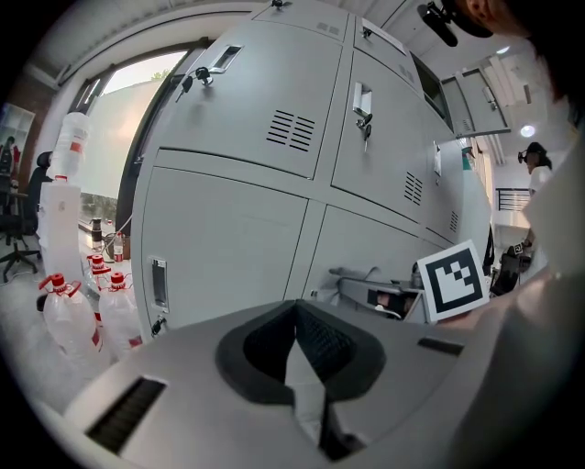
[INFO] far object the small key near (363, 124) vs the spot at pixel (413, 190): spot at pixel (413, 190)
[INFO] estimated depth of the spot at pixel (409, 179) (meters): 0.242
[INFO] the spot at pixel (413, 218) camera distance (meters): 0.256
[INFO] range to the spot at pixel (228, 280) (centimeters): 19.8
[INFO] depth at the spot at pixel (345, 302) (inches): 8.7
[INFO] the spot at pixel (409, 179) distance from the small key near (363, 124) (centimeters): 16.1
